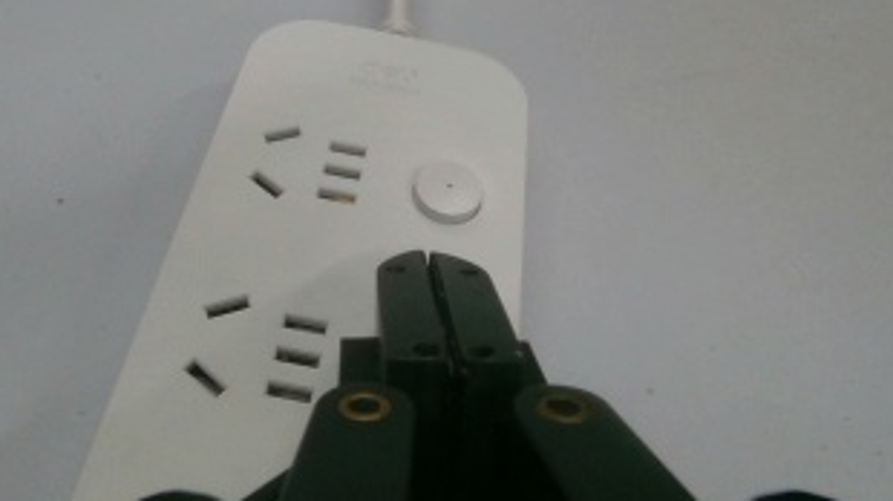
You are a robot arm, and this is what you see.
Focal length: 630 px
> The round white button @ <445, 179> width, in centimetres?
~1.5 cm
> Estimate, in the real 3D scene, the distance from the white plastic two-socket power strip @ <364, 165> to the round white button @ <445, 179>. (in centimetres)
~1.7 cm
